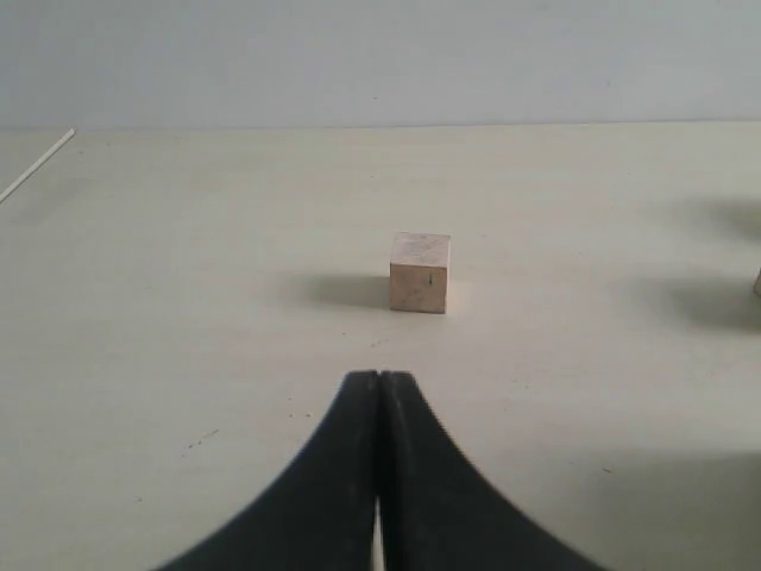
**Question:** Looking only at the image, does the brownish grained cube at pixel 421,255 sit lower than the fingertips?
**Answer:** no

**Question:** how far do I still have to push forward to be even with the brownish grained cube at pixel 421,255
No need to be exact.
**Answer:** 10 in

